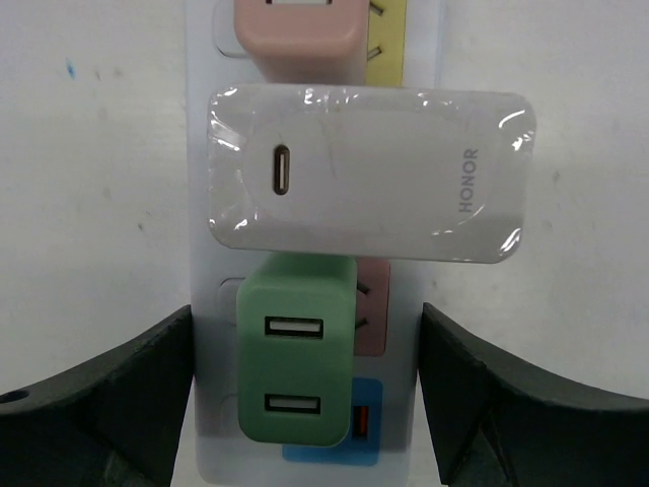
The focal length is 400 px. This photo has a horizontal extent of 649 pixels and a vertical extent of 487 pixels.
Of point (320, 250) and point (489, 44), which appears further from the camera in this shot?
point (489, 44)

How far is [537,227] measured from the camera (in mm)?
151

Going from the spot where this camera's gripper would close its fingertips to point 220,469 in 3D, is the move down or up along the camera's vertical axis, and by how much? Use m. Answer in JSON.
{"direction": "down", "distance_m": 0.052}

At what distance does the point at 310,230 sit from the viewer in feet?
0.27

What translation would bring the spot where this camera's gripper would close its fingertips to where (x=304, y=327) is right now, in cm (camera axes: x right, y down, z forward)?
(0.2, -0.6, -5.5)

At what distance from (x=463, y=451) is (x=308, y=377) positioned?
0.144 feet

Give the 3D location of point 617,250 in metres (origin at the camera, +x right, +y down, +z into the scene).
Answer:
(0.110, 0.001, 0.151)

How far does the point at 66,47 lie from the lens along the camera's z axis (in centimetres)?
14.6

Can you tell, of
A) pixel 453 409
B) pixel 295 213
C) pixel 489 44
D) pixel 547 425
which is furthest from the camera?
pixel 489 44

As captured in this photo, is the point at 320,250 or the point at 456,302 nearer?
the point at 320,250

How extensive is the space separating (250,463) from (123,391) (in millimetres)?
63

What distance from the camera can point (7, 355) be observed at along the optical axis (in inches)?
6.69

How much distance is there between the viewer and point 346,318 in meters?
0.09

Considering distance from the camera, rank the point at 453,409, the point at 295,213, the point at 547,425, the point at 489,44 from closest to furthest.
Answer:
the point at 547,425 < the point at 295,213 < the point at 453,409 < the point at 489,44

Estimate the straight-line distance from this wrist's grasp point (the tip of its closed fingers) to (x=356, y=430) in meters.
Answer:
0.04

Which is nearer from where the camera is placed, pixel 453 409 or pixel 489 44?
pixel 453 409

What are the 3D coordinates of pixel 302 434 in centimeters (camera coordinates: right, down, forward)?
(-0.7, 4.6, 9.6)

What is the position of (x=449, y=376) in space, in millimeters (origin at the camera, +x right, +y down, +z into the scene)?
(33, 36, 108)

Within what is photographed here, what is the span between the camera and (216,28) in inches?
4.62

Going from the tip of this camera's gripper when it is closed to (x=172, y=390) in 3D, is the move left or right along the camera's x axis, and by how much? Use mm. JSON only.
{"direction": "left", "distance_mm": 39}

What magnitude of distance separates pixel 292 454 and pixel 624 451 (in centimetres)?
10.6

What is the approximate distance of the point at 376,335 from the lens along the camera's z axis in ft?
0.41

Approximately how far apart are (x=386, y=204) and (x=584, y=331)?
125 mm

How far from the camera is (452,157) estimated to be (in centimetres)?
8.0

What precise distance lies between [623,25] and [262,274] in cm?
15.2

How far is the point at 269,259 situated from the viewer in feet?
0.34

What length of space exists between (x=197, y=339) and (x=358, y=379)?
0.181ft
